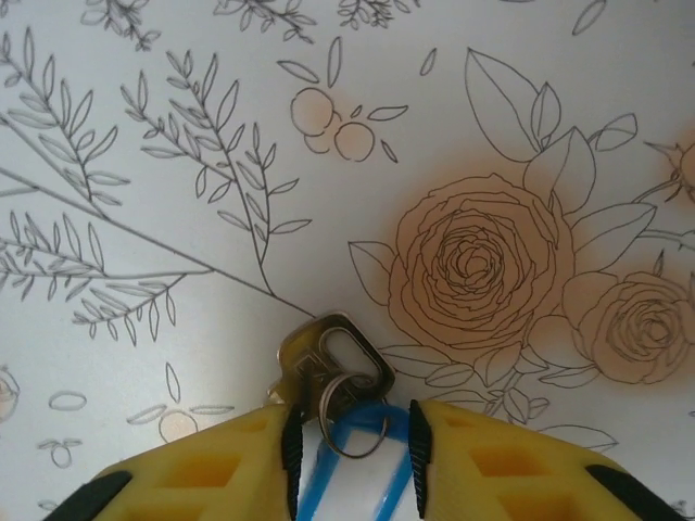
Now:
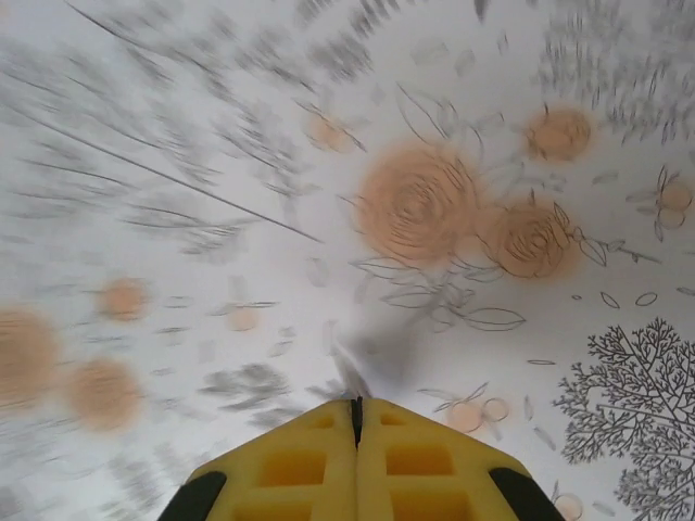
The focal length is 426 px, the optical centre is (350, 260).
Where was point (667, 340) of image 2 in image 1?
out of view
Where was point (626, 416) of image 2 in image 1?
out of view
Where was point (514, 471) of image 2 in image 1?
on the gripper
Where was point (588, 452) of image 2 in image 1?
out of view
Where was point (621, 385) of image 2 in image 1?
out of view
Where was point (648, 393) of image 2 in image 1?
out of view
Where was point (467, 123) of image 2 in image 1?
[576, 127]
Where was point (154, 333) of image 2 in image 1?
[26, 447]
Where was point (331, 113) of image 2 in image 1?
[340, 86]
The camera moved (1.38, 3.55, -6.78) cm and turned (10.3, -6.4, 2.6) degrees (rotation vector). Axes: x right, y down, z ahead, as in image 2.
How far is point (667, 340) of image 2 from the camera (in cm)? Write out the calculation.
Same point in image 1: out of view, so can't triangulate
Depth ≈ 14.6 cm
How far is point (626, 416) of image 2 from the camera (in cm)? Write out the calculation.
Same point in image 1: out of view, so can't triangulate
Depth ≈ 14.6 cm
